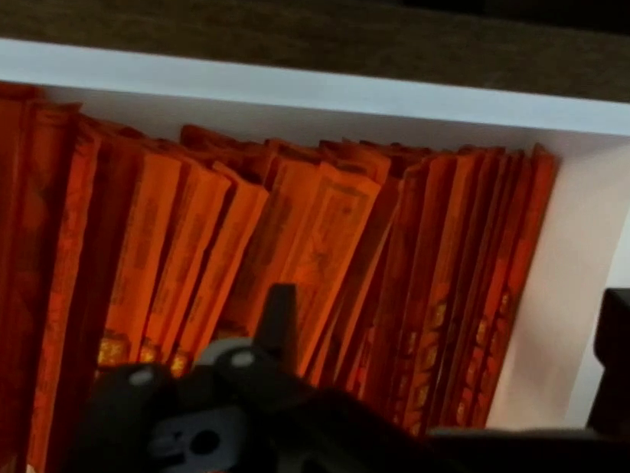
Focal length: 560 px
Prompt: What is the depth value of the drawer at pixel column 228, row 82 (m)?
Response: 0.158m

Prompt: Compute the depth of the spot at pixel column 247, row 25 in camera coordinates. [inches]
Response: 5.4in

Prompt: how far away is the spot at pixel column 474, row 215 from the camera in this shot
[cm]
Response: 26.3cm

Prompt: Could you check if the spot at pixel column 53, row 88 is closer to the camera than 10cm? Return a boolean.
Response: false

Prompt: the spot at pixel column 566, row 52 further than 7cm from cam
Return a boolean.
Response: true

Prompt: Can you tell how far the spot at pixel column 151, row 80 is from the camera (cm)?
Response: 15.5cm

